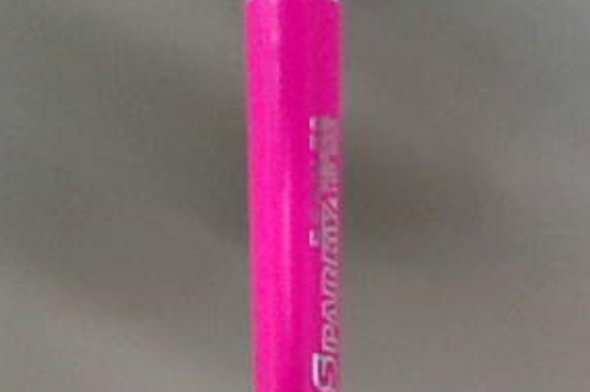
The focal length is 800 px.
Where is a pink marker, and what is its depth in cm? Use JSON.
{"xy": [293, 13], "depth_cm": 11.2}
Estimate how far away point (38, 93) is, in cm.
33.5
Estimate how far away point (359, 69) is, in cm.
31.1
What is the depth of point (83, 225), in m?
0.37
